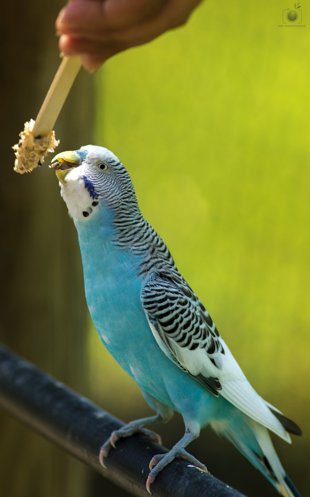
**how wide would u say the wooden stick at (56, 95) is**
9 mm.

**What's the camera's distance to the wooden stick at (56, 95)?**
313 mm.

